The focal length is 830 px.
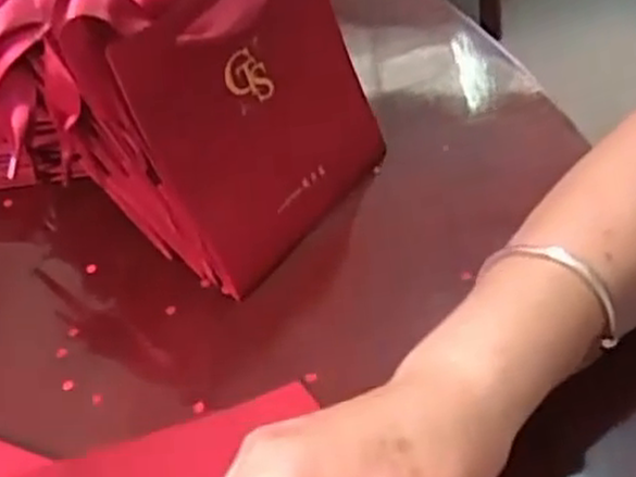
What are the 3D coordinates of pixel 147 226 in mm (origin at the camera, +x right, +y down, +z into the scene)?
(-91, -6, 434)

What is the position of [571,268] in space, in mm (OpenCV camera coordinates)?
(95, 12, 322)

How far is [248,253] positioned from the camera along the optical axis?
425mm

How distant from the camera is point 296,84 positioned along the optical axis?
44.8 cm

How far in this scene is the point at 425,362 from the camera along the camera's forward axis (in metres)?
0.30

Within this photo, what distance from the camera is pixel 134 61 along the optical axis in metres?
0.37

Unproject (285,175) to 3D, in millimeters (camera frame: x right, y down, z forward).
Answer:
(-19, -33, 444)

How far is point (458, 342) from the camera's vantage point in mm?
303

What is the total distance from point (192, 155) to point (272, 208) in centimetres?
5.7

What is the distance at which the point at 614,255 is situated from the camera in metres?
0.33

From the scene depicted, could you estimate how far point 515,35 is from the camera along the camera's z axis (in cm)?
228.0

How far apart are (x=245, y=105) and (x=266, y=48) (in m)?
0.03

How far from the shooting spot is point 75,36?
35.1 cm

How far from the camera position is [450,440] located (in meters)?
0.26

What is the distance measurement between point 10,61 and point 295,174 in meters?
0.15

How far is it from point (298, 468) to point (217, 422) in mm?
113
